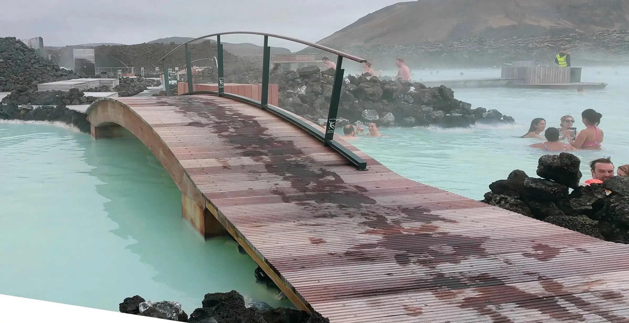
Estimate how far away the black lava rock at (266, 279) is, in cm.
268.9
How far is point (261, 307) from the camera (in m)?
2.29
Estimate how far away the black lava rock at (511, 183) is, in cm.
385.9
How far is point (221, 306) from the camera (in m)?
2.00
